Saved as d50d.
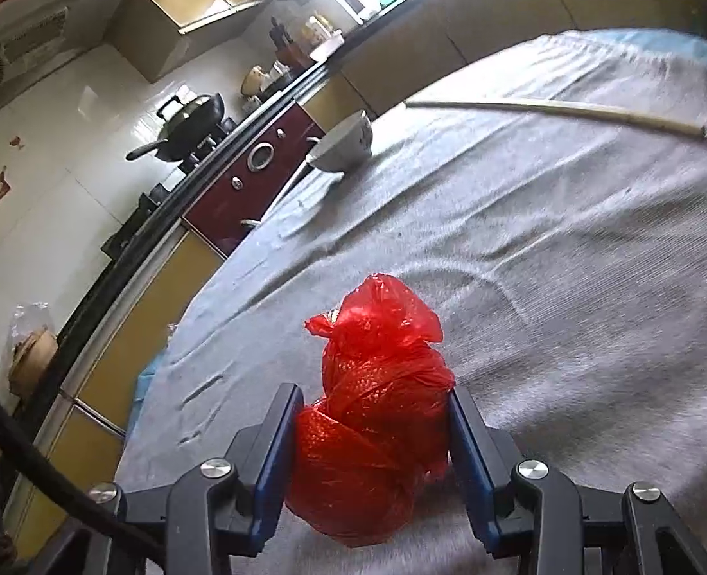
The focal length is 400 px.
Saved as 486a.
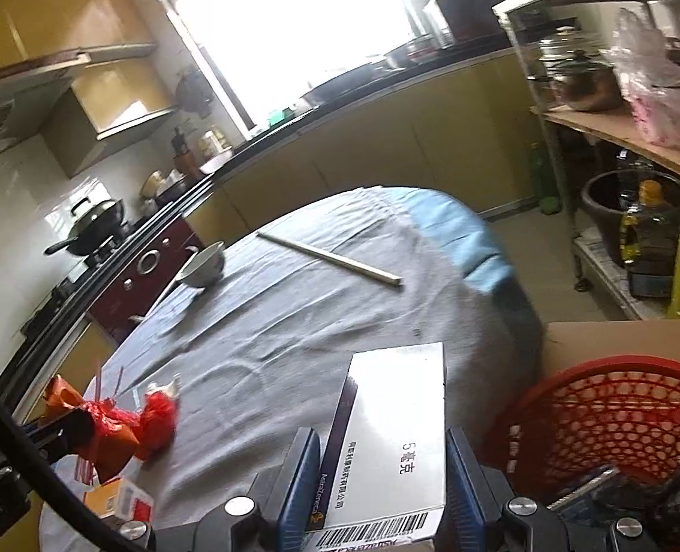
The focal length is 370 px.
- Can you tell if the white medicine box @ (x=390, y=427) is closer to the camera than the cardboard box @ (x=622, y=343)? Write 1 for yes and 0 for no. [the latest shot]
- 1
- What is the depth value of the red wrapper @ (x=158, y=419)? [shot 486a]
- 0.352 m.
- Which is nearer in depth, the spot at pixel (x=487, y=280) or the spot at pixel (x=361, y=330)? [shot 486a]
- The spot at pixel (x=487, y=280).
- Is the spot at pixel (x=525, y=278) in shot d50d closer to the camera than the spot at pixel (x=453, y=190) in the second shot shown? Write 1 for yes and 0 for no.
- 1
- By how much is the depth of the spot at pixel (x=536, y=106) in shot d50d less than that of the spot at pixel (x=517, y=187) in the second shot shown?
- 1.131 m.
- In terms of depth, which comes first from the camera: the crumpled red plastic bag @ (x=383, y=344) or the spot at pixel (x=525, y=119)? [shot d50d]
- The crumpled red plastic bag @ (x=383, y=344).
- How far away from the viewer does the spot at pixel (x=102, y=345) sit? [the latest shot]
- 0.799 m.
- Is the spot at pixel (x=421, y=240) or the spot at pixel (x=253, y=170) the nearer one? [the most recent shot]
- The spot at pixel (x=421, y=240).
